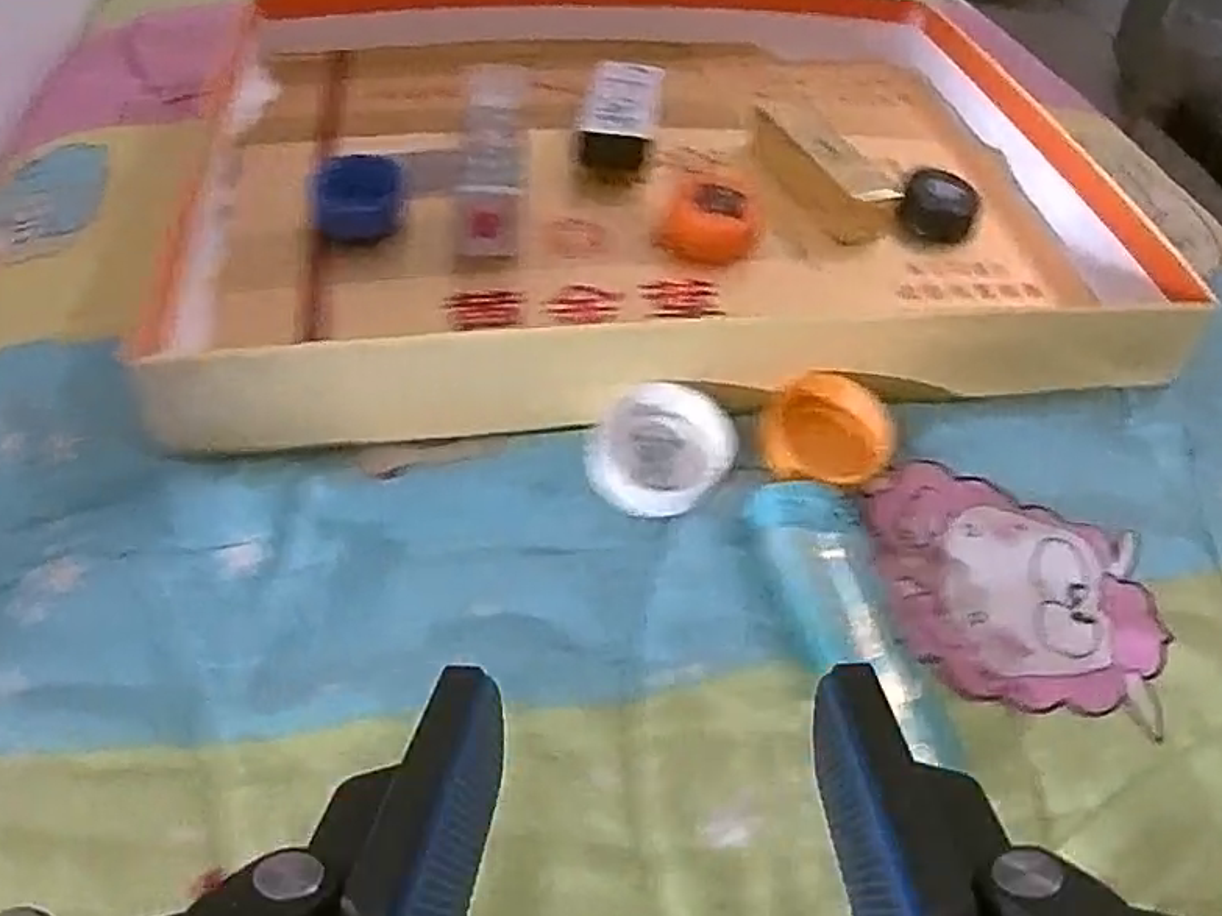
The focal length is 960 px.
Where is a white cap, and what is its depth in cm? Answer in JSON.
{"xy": [662, 440], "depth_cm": 22.4}
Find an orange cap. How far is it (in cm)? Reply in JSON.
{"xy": [827, 433], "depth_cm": 23.3}
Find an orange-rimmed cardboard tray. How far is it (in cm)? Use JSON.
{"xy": [888, 74], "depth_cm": 40.1}
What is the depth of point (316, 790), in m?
0.16
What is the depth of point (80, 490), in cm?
19.9
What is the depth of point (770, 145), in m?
0.32
